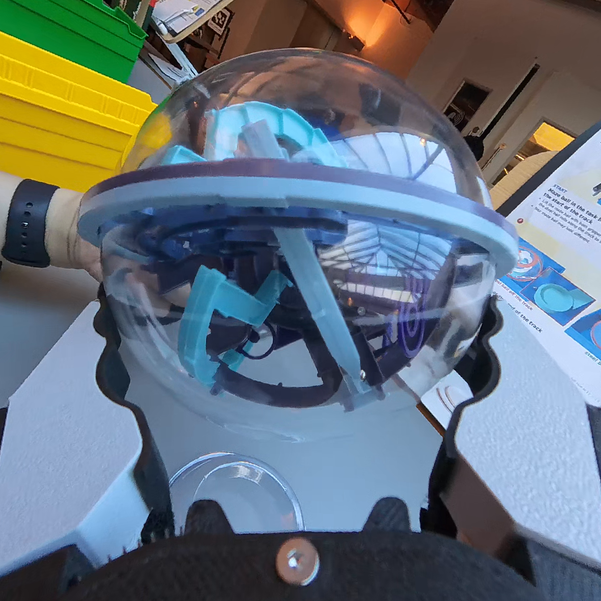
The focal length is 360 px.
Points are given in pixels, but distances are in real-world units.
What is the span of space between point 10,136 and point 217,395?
0.415 meters

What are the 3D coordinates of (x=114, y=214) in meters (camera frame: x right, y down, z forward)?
(-0.049, -0.022, 0.096)

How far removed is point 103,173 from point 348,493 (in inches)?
17.63

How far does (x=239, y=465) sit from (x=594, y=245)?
44.3 centimetres

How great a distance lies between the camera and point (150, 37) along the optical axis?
128.9 cm

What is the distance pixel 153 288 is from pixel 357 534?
80 mm

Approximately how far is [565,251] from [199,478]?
453 millimetres

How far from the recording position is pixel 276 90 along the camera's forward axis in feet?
0.348

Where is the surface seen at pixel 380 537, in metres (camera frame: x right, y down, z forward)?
(0.012, 0.035, 0.051)

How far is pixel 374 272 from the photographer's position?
0.303 feet

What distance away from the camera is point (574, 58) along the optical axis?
376.5cm

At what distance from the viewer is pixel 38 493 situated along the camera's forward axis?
0.204 feet

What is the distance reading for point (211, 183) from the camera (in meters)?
0.079

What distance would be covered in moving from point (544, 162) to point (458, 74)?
518.5 cm

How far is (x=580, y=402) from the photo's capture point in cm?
7.9

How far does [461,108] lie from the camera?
14.948 ft

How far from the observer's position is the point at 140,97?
588 mm

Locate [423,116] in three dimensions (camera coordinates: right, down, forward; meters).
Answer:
(0.037, -0.055, 0.109)
